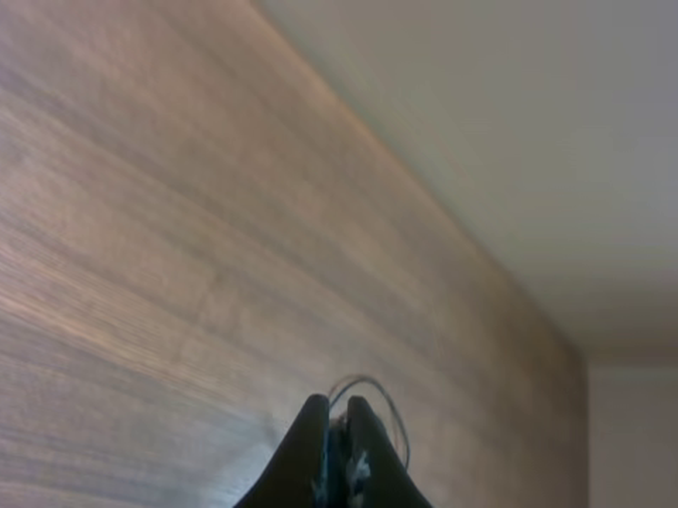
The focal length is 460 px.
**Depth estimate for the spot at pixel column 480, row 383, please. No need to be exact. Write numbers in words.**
sixty-nine centimetres

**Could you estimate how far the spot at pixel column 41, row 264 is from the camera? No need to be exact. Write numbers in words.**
thirty centimetres

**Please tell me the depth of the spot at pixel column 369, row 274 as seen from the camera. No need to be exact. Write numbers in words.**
fifty-five centimetres

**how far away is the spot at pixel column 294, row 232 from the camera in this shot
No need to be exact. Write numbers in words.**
forty-seven centimetres

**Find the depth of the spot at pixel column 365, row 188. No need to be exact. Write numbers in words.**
fifty-seven centimetres

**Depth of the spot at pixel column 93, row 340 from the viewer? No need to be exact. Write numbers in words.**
thirty-two centimetres

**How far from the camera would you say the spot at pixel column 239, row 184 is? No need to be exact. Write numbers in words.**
forty-three centimetres

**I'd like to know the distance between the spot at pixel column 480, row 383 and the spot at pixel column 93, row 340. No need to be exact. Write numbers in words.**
fifty-five centimetres

